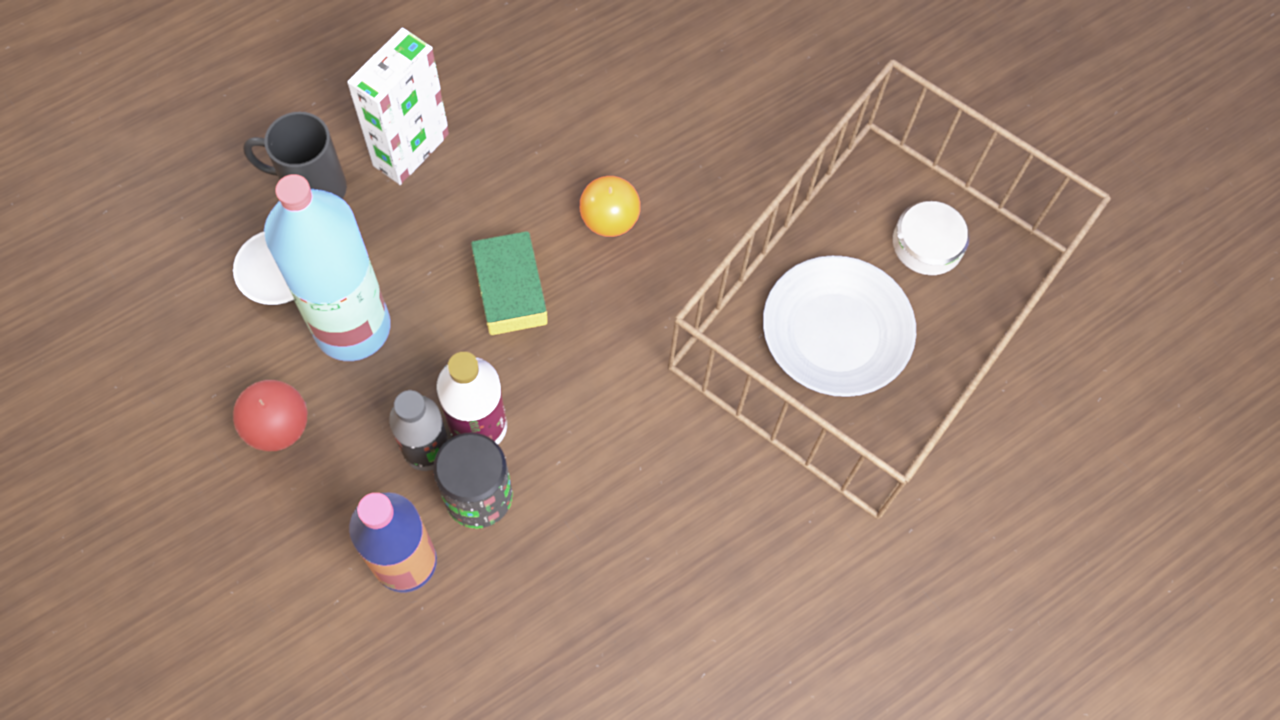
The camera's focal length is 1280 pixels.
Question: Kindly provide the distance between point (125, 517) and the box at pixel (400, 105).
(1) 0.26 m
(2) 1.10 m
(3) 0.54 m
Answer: (3) 0.54 m

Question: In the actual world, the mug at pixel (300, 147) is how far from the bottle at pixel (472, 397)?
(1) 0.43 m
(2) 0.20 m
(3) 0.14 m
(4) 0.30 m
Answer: (1) 0.43 m

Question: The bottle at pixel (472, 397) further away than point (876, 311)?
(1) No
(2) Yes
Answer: (1) No

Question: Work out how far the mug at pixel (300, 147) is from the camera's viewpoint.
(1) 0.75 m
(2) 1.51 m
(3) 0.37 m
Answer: (2) 1.51 m

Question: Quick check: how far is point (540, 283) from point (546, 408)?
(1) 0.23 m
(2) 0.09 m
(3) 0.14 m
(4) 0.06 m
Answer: (3) 0.14 m

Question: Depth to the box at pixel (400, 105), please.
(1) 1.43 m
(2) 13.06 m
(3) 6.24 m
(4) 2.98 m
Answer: (1) 1.43 m

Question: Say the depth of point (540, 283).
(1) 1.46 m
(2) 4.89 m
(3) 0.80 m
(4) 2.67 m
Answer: (1) 1.46 m

